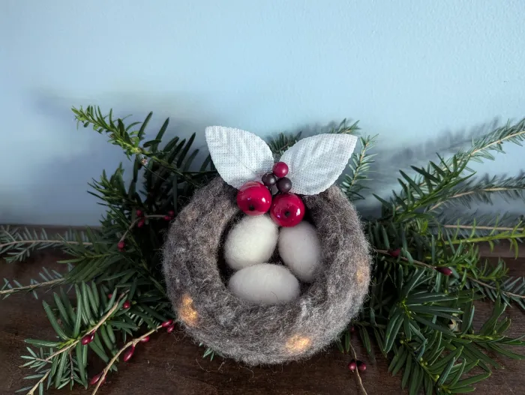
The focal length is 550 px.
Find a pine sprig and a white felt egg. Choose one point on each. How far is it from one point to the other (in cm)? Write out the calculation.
Pine sprig: at (359, 169), depth ~ 37.2 cm
White felt egg: at (265, 284), depth ~ 31.4 cm
Offset in the image plane ~ 9.4 cm
Depth offset = 37.2 - 31.4 = 5.8 cm
Total distance = sqrt(offset in the image plane**2 + depth offset**2) = sqrt(9.4**2 + 5.8**2) = 11.0 cm
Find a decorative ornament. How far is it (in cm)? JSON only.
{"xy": [259, 277], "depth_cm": 31.7}
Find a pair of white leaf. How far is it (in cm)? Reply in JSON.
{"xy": [298, 159], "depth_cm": 33.6}
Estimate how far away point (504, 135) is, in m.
0.353
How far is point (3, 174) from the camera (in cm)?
43.2
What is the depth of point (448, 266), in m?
0.341
